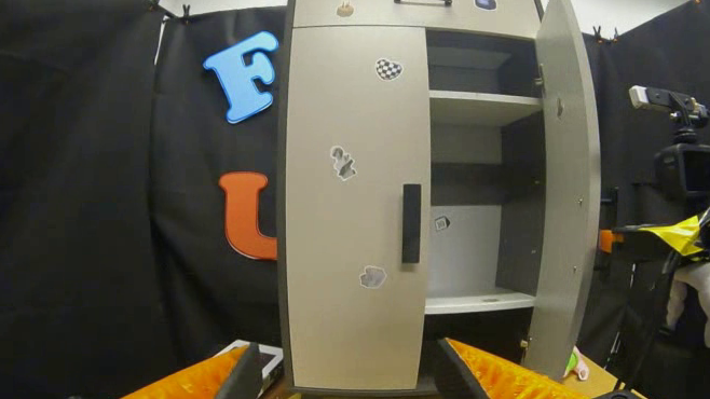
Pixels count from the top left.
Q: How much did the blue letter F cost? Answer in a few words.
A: Can't tell from the photo
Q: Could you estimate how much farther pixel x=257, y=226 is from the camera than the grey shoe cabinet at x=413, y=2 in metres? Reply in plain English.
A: 0.503m more distance.
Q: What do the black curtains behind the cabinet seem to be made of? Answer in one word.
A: Fabric
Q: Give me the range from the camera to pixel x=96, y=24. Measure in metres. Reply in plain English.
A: 0.658m or so.
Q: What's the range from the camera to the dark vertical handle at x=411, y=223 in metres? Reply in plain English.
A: About 0.564m.
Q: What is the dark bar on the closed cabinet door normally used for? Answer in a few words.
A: Pulling the door open
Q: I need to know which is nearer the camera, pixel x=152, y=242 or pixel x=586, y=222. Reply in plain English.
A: Going with pixel x=586, y=222.
